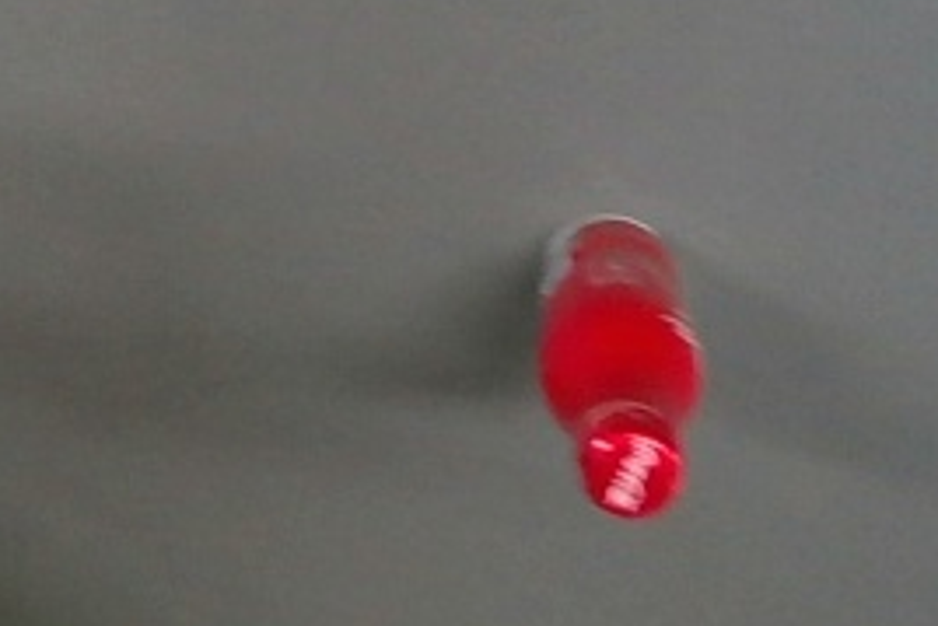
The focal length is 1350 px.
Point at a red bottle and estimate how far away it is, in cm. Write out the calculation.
Pixel: (621, 354)
Edges: (540, 367), (701, 367)
Span in pixels = 701 − 540 = 161 px
True span ≈ 5.0 cm
Distance from the camera = focal length × true span / span in pixels = 1350 × 5.0 / 161 = 41.9 cm
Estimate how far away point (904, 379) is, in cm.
53.8
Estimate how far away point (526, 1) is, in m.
0.52
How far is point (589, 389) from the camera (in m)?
0.40
